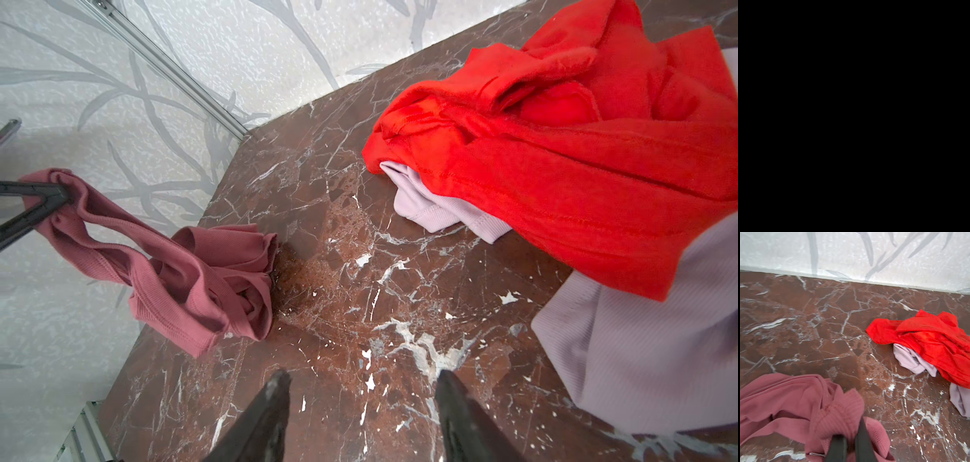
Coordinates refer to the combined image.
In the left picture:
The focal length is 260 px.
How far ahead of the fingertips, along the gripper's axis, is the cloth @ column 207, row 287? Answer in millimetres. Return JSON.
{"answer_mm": 151}

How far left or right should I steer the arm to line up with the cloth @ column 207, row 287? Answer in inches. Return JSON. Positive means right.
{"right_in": -5.9}

